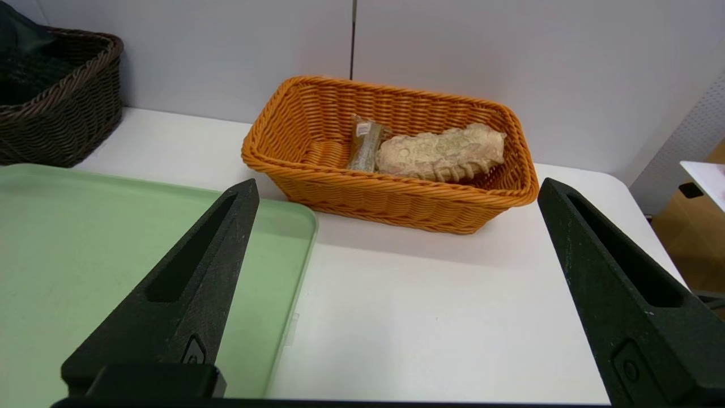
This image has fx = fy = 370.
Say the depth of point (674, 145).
approx. 130.2 cm

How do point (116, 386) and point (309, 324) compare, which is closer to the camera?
point (116, 386)

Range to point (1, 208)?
approx. 39.3 cm

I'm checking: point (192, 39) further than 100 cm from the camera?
no

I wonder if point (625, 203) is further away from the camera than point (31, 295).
yes

